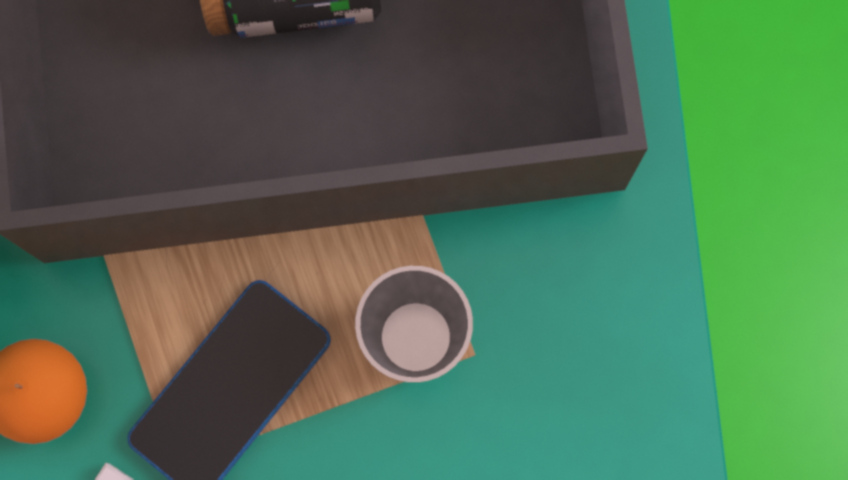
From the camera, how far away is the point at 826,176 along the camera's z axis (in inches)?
78.14

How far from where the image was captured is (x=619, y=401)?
1046mm

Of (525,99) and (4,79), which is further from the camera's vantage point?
(525,99)

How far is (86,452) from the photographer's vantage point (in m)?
1.044

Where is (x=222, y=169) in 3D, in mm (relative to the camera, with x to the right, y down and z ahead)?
(-138, -48, 1074)

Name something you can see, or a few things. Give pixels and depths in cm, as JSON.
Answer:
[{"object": "phone", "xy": [230, 386], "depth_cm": 104.0}]

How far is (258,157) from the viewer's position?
1.075 m

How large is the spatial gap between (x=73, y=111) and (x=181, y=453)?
24.9 cm

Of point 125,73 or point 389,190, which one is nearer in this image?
point 389,190

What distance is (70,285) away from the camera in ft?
3.490

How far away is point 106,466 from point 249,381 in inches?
4.26

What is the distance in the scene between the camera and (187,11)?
109.5 cm

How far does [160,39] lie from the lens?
3.581ft

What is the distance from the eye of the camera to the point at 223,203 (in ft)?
3.130

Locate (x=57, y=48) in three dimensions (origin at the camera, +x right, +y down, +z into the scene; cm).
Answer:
(-25.6, -13.4, 109.1)

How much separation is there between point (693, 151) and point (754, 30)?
0.181 meters

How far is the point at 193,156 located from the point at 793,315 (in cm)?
108.5

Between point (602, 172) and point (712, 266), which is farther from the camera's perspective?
point (712, 266)
